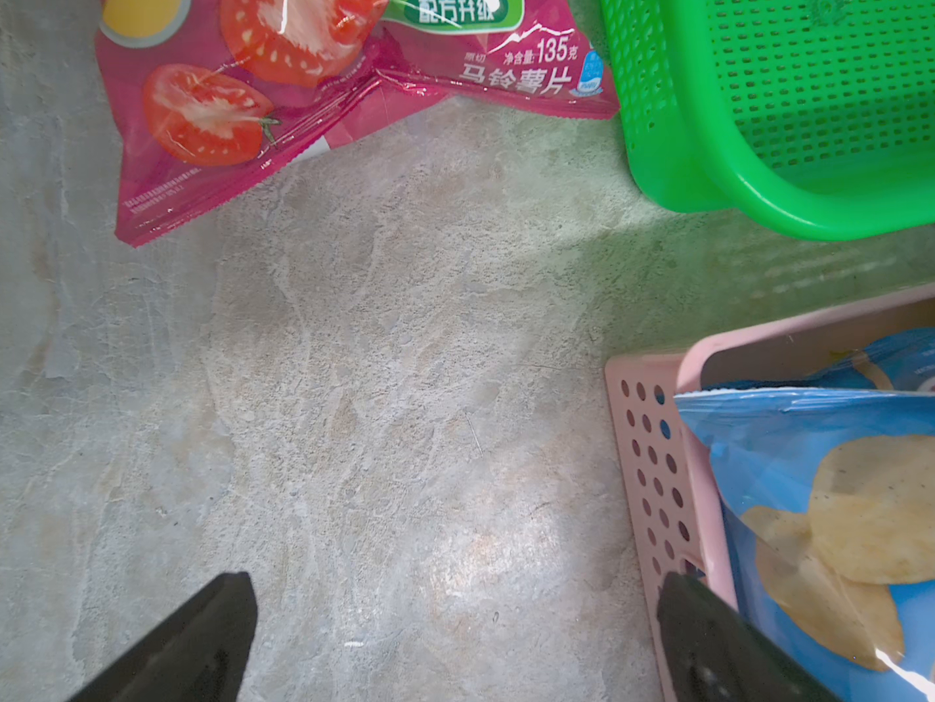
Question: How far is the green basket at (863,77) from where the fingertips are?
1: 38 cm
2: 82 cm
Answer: 1

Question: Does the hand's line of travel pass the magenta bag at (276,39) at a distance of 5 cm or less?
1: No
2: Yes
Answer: 1

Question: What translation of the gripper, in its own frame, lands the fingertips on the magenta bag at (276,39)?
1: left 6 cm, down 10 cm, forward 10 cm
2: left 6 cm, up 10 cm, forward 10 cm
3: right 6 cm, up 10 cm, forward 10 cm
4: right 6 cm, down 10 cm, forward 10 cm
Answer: 2

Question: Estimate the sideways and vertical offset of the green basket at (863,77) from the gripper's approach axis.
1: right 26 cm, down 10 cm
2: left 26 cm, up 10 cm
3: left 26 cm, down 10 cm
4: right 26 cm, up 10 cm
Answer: 4

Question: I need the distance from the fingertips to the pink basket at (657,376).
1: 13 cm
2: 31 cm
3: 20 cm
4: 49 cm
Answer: 1

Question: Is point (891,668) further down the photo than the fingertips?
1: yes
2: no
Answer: 1

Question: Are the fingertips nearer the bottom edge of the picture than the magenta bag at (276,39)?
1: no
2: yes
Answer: 2

